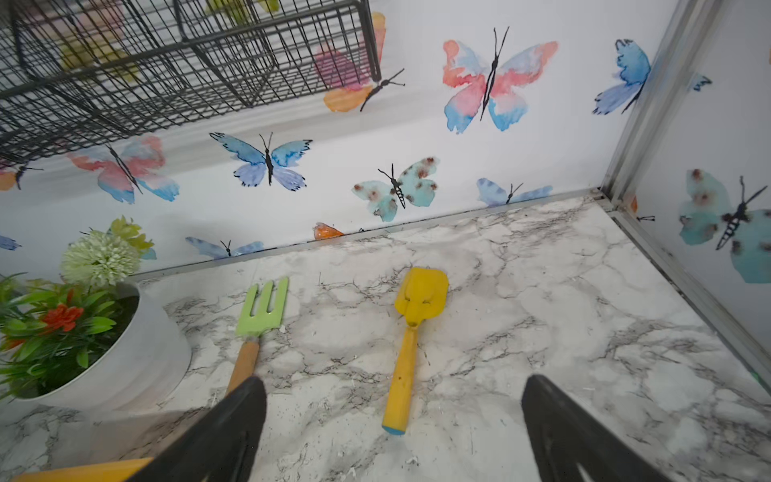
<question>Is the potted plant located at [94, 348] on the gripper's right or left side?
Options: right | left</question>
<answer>left</answer>
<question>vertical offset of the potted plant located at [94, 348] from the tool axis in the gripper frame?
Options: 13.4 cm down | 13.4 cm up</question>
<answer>13.4 cm down</answer>
